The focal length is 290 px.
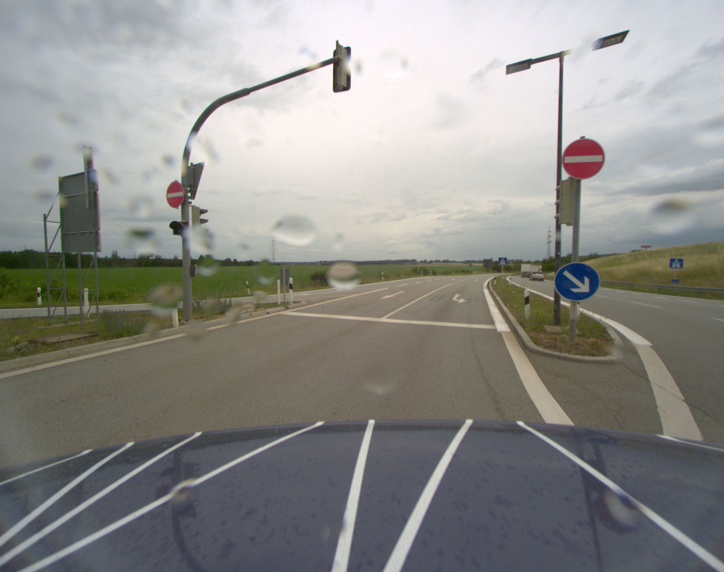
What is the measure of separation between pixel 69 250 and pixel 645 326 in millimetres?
17570

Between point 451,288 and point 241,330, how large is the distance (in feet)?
61.6

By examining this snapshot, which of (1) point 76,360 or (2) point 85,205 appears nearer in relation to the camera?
(1) point 76,360

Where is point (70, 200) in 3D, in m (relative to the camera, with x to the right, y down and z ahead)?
(-8.66, -2.57, 8.86)

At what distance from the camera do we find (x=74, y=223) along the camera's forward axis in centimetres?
888

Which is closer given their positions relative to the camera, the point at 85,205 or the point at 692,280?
the point at 85,205

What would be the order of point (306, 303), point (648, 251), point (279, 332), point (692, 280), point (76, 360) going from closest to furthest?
1. point (76, 360)
2. point (279, 332)
3. point (306, 303)
4. point (692, 280)
5. point (648, 251)

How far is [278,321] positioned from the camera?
9.44 metres

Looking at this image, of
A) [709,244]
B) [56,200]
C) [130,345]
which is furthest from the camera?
[709,244]

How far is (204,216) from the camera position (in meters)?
8.80

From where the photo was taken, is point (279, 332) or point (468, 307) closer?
point (279, 332)

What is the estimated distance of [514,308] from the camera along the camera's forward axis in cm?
1170

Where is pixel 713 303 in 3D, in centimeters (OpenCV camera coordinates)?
(1976, 101, 1550)

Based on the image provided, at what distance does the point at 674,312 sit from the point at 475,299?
7979 mm

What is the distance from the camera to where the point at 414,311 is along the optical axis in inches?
446

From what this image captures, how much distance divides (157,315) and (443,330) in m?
10.2

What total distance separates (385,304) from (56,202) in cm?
1162

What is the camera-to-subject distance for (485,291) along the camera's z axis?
2129 cm

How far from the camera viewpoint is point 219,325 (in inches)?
337

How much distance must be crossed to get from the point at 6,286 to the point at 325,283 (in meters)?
21.1

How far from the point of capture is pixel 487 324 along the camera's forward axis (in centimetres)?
874

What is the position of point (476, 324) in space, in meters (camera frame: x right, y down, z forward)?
(3.60, 1.18, 8.90)

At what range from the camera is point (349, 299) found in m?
15.2
